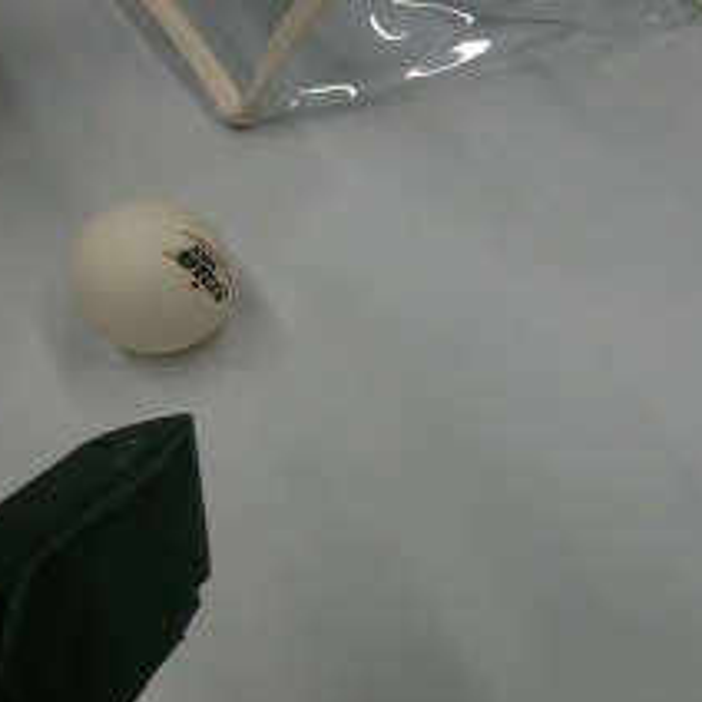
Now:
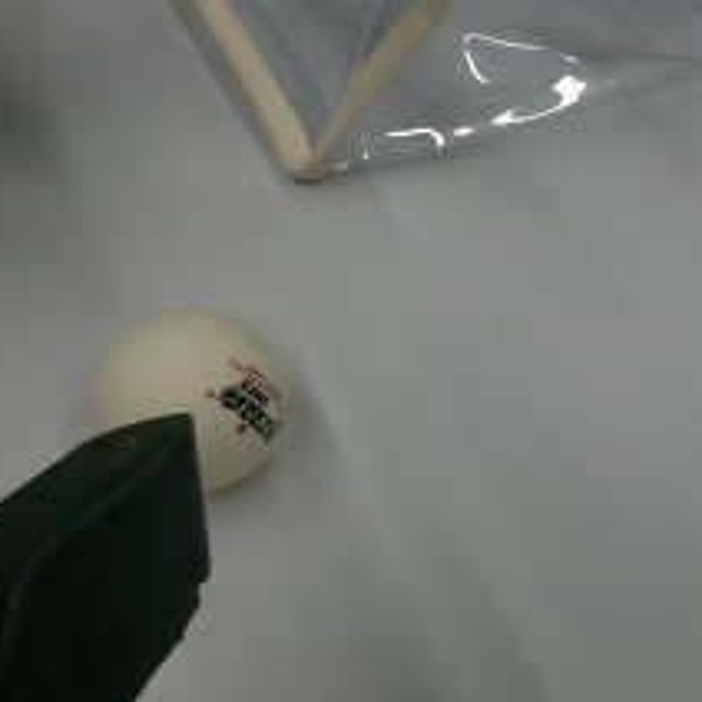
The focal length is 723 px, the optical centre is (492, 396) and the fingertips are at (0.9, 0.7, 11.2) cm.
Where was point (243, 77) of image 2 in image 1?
[178, 45]
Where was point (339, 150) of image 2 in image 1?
[266, 100]
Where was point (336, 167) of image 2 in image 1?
[265, 115]
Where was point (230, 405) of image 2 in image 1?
[184, 264]
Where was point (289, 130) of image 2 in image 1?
[222, 84]
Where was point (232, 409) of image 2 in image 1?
[187, 268]
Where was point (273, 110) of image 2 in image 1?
[206, 69]
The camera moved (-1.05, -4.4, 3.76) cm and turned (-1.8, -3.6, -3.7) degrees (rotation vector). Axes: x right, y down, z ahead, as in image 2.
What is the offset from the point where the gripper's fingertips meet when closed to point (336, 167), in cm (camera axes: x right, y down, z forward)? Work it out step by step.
Match in image 1: (265, 115)
Lens distortion: small
Without the rotation = (265, 115) rotated by (1.8, 3.6, 3.7) degrees = (330, 81)
Parallax in y = 81 - 167 = -86 px
Pixels from centre = 81 - 396 = -315 px
Depth = (focal length * move down - pixels from centre * move ahead) / parallax = (723 * (-4.4) - (-315) * 3.76) / (-86) = (-3181.2 - (-1184.4)) / (-86) = -1996.8 / (-86) = 23.2 cm
Right of the camera = (x - centre x) * depth / focal length = (336 - 492) * 23.2 / 723 = -5.0 cm
Down from the camera = (y - centre y) * depth / focal length = (167 - 396) * 23.2 / 723 = -7.3 cm
From the fingertips = (right, down, depth) - fingertips = (-5.0, -7.3, 23.2) - (0.9, 0.7, 11.2) = (-5.9, -8.0, 12.0) cm
Between the fingers? no
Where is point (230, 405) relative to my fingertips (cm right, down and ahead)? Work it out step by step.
Match in image 1: (184, 264)
Lens distortion: small
Without the rotation = (184, 264) rotated by (1.8, 3.6, 3.7) degrees = (244, 226)
Parallax in y = 226 - 405 = -179 px
Pixels from centre = 226 - 396 = -170 px
Depth = (focal length * move down - pixels from centre * move ahead) / parallax = (723 * (-4.4) - (-170) * 3.76) / (-179) = (-3181.2 - (-639.2)) / (-179) = -2542 / (-179) = 14.2 cm
Right of the camera = (x - centre x) * depth / focal length = (230 - 492) * 14.2 / 723 = -5.1 cm
Down from the camera = (y - centre y) * depth / focal length = (405 - 396) * 14.2 / 723 = 0.2 cm
From the fingertips = (right, down, depth) - fingertips = (-5.1, 0.2, 14.2) - (0.9, 0.7, 11.2) = (-6.0, -0.5, 3.0) cm
Between the fingers? no
